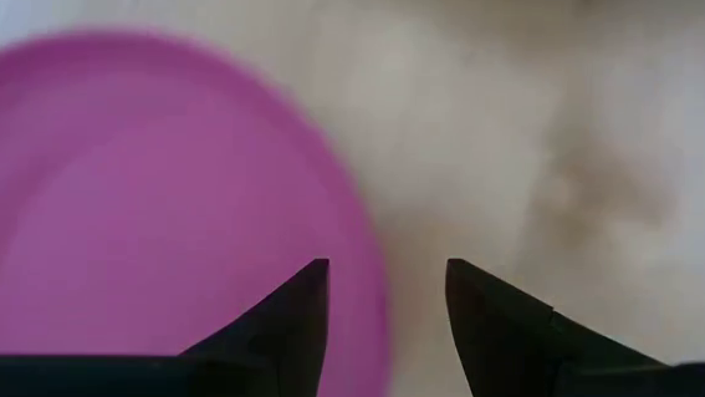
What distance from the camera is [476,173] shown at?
147 millimetres

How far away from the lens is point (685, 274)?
0.458 ft

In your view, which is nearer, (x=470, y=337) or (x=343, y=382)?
(x=470, y=337)

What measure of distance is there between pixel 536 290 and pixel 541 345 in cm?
8.9

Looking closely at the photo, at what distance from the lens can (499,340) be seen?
7.5 cm

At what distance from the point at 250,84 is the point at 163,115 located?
37mm

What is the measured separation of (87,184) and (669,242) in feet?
0.720

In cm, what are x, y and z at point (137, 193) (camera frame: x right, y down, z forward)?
(-8.5, -0.2, 15.7)

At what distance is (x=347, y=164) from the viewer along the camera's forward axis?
15.1cm

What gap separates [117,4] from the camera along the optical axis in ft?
0.532

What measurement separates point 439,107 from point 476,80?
0.017 meters

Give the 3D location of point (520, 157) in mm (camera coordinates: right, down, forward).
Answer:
(61, -15, 146)

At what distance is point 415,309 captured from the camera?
0.147 m

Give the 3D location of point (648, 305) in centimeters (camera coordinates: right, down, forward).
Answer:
(10.4, 3.8, 14.0)

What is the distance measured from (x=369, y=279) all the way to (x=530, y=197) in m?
0.065

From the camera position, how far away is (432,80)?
150 mm

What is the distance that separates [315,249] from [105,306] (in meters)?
0.088

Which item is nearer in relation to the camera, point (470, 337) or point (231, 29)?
point (470, 337)

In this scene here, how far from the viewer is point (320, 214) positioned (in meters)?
0.150

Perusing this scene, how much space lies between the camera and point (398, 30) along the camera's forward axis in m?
0.151

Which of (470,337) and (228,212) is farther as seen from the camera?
(228,212)
